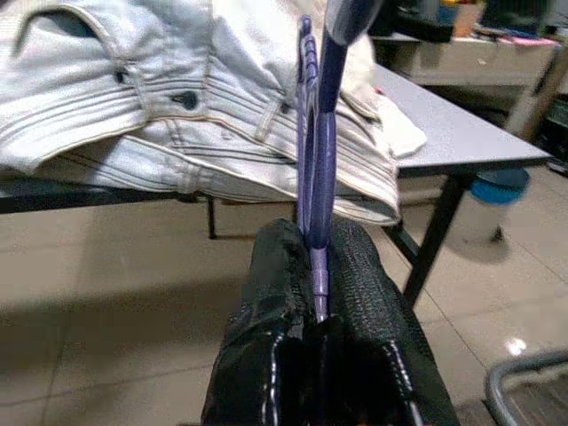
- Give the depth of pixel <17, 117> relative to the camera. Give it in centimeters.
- Approximately 25.3 cm.
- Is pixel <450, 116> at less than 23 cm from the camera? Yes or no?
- No.
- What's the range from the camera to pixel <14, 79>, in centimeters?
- Pixel <14, 79> sits about 26.2 cm away.
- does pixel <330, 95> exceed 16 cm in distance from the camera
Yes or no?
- No.
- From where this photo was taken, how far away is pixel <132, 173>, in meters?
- Its depth is about 0.294 m.
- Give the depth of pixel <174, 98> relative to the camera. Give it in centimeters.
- Somewhere near 31.8 cm.
